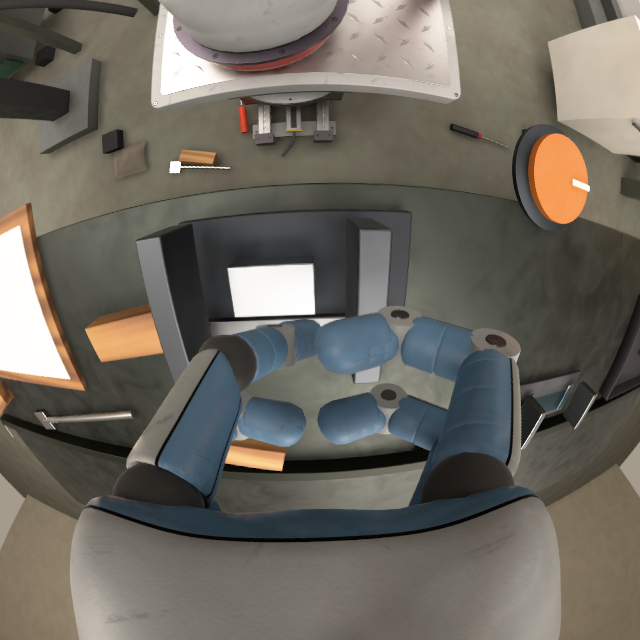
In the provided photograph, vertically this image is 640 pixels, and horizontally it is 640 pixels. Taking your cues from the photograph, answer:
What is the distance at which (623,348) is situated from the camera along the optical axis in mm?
356

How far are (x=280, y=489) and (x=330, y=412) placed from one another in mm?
469

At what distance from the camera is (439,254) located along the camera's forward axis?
10.93 inches

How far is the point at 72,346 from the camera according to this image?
30.9 centimetres

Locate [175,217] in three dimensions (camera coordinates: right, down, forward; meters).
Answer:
(-0.147, -0.104, 0.247)

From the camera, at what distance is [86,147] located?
2.661ft

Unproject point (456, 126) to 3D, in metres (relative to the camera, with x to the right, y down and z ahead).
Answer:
(0.558, -0.791, 0.864)

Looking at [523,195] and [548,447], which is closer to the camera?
[523,195]

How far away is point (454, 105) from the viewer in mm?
844

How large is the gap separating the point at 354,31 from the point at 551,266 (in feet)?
1.235

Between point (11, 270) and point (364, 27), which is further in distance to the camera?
point (11, 270)

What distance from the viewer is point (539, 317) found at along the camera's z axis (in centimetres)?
32.0

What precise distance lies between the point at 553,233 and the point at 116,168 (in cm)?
143.8

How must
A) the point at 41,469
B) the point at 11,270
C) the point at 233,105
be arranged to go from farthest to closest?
1. the point at 41,469
2. the point at 233,105
3. the point at 11,270

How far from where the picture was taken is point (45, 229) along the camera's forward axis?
0.949 meters

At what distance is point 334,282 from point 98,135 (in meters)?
1.406

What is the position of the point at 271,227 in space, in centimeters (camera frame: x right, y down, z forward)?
(-4.3, -8.3, 23.9)

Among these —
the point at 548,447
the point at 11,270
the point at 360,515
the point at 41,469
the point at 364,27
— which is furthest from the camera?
the point at 41,469

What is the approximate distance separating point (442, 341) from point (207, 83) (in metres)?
0.325

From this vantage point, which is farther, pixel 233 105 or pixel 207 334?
pixel 233 105

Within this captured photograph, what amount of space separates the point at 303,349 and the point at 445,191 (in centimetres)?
23.5

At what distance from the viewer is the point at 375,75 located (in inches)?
8.33

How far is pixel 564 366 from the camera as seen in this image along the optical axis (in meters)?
0.371
